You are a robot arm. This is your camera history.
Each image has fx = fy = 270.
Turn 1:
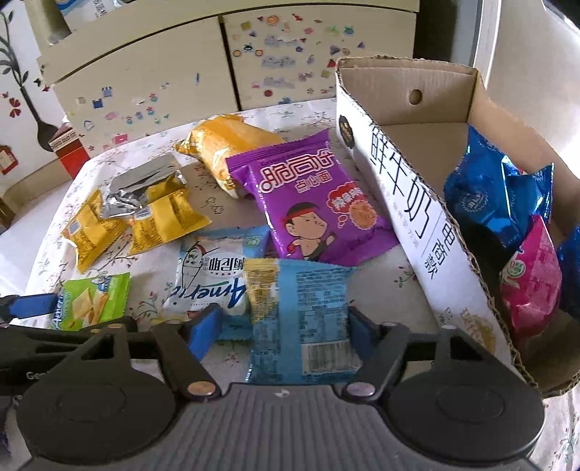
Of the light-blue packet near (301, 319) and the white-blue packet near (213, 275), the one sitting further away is the white-blue packet.
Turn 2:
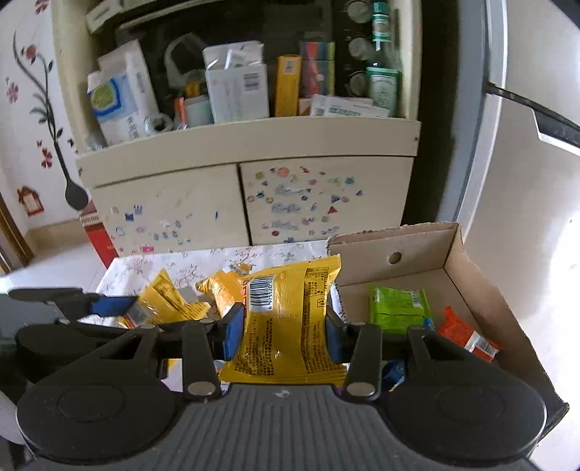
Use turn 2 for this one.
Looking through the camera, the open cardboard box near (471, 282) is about 29.3 centimeters away.
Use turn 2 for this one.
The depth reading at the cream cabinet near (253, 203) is 40.8 centimeters.
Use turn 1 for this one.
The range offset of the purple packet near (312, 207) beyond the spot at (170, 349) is 10.7 centimeters.
